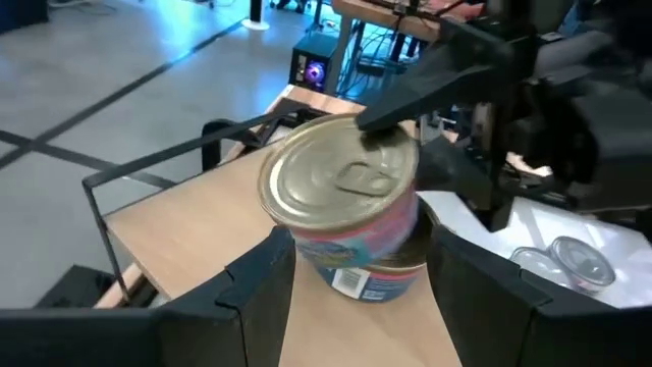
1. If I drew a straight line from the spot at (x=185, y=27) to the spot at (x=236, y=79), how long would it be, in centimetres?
Roughly 112.9 centimetres.
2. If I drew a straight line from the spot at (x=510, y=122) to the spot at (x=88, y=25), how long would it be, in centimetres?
Roughly 351.6 centimetres.
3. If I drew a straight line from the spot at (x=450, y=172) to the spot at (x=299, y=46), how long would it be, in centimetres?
Roughly 202.9 centimetres.
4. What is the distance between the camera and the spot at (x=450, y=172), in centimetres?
Approximately 21.7 centimetres.
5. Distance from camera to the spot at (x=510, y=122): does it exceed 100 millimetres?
yes
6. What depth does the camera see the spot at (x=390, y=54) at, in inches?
Roughly 111.6 inches from the viewpoint.
